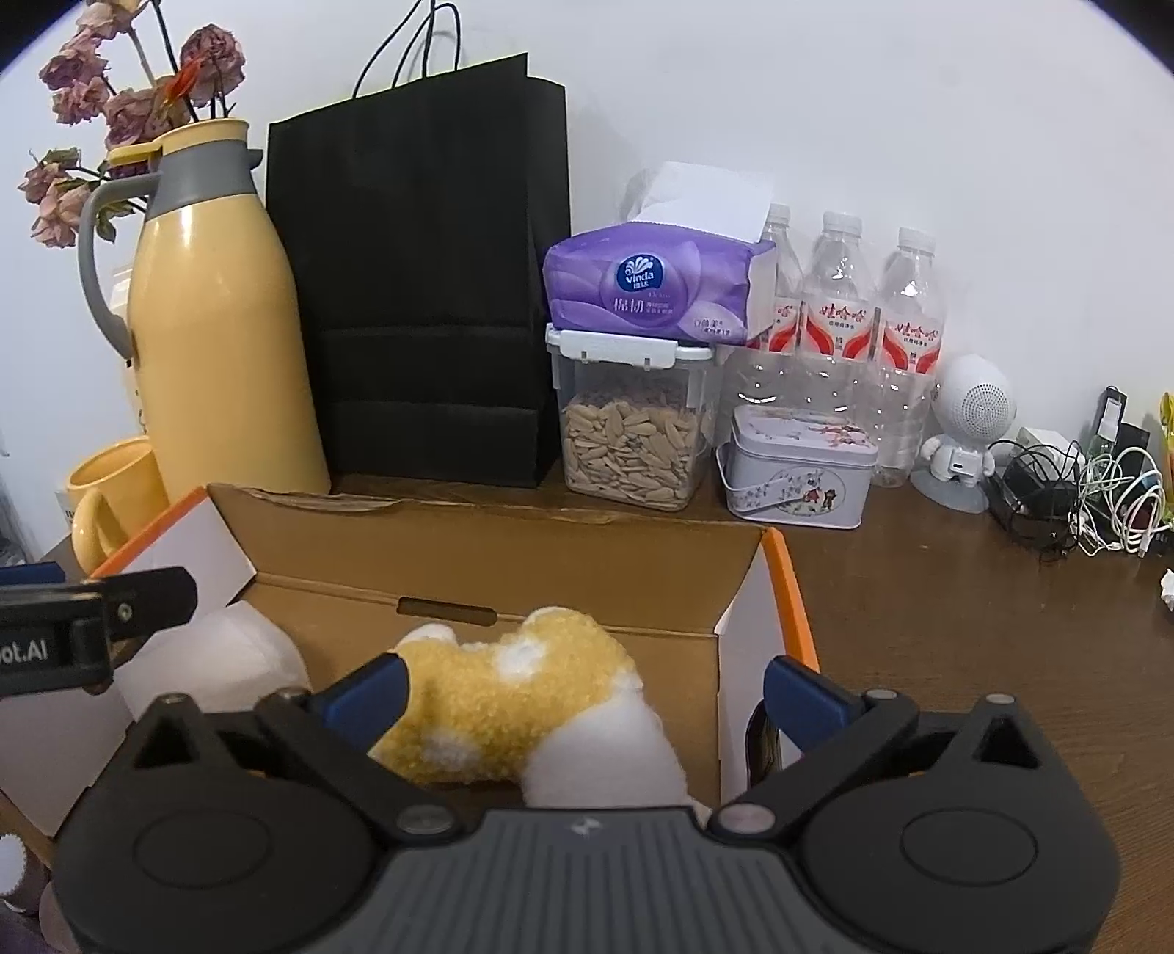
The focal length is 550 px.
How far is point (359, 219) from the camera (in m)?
0.349
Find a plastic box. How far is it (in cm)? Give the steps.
Pixel: (637, 402)
Endpoints: (560, 412), (713, 430)
Apparent size = sqrt((713 - 560)^2 + (430 - 412)^2) = 154 px
True size: about 10.8 cm
Distance from the camera = focal length * true size / apparent size = 550 * 10.8 / 154 = 38.6 cm
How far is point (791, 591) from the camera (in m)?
0.197
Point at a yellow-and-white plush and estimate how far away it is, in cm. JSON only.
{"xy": [548, 710], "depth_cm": 17.7}
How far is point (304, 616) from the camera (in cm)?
28.6
